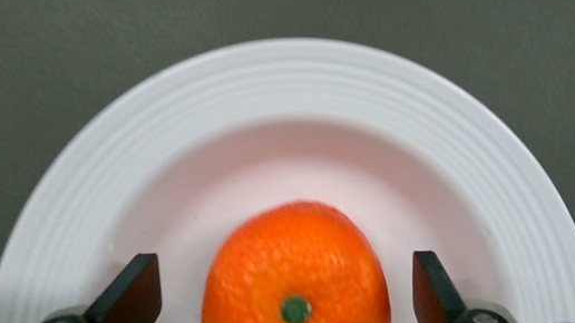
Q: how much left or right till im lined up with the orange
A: right: 4 mm
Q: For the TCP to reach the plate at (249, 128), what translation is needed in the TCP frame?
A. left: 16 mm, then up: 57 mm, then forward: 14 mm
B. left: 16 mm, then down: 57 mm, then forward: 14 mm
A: A
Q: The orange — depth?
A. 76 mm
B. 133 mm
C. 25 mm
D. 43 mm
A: B
